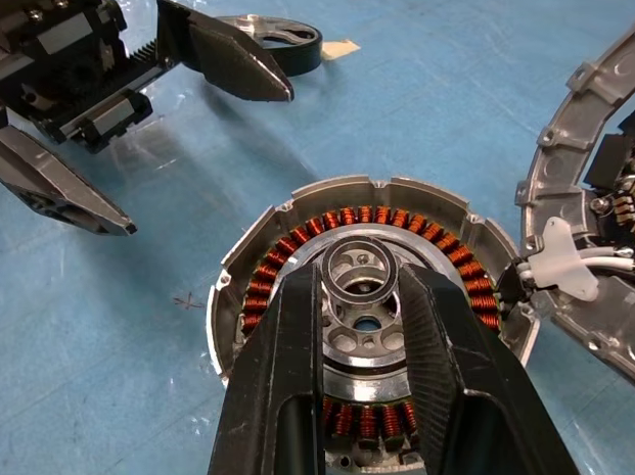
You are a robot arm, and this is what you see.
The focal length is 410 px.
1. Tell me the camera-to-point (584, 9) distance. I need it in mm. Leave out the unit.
269
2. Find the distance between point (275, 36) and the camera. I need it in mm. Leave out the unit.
227
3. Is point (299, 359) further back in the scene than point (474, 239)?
No
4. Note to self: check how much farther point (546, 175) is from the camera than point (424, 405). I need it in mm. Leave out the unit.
43
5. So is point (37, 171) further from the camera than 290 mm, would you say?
No
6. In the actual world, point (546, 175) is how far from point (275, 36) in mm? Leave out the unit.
172
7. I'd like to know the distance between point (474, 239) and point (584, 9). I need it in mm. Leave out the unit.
239
